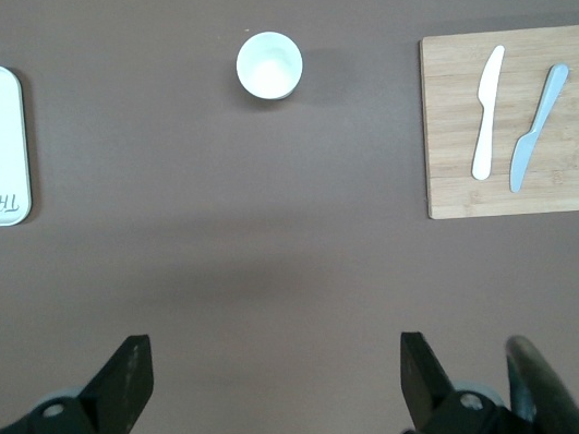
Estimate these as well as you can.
1. How far does the arm still need to advance before the fingertips are even with the cup, in cm? Answer in JSON.
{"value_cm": 41.4}
2. Compute the x-y correction (tool frame, no approach) needed to point the gripper at the cup. (Unit: cm) Answer in JSON. Use signs: + is right and up.
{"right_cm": -2.8, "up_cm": 17.4}
